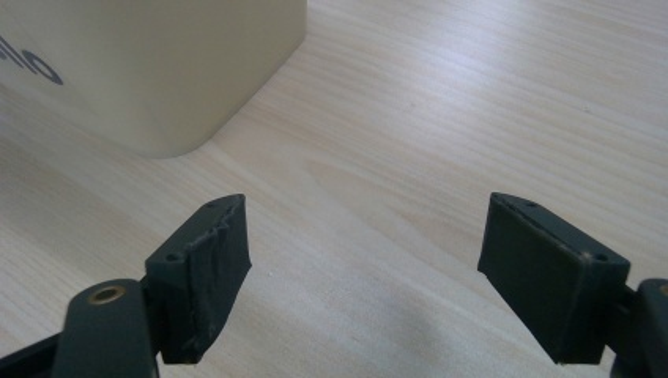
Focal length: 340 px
Point column 493, row 296 sits 0.139 m from the camera.
From point column 284, row 200 to point column 410, row 276 it is 0.065 m.
Point column 497, row 323 has a depth from the camera of 0.134 m.
Comparing how far point column 616, row 88 and point column 410, row 276 are from the camera, the nearer is point column 410, row 276.
